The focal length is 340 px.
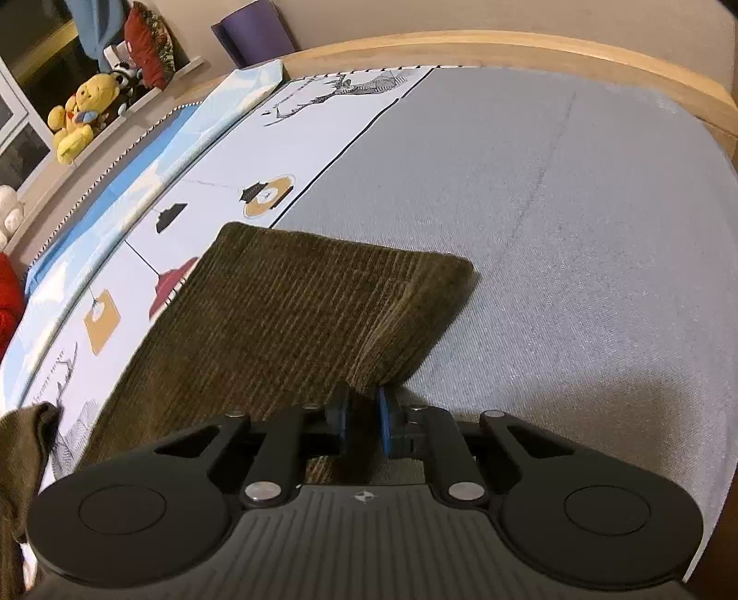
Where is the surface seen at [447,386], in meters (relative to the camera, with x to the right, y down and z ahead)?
(0.040, 0.037, 0.164)

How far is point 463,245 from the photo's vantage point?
20.5cm

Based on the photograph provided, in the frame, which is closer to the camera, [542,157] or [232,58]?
[542,157]

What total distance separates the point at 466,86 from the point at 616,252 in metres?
0.266

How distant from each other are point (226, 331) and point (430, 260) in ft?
0.458

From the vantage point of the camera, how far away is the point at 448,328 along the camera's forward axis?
0.181 m

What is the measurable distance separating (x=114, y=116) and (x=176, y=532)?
1.459 m

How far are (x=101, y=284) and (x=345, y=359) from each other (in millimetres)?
443

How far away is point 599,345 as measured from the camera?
0.142 m

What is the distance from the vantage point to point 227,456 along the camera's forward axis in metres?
0.069

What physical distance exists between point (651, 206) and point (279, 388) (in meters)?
0.258

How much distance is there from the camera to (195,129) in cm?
59.1

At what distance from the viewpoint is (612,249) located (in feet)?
0.537

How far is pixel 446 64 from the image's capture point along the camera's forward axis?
1.185 ft

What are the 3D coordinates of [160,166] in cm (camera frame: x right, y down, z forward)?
(-42.3, -29.5, 57.6)

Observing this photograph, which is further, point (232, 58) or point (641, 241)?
point (232, 58)

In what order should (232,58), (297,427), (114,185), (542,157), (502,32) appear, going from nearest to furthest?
(297,427), (542,157), (502,32), (114,185), (232,58)

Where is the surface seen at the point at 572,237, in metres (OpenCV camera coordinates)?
(0.124, -0.044, 0.178)

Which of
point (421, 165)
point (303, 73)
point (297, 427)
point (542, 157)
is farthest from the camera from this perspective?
point (303, 73)

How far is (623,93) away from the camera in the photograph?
0.225 metres

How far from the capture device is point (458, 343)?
0.571 ft

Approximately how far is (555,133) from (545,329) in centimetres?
18.4

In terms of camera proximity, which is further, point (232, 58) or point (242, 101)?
point (232, 58)
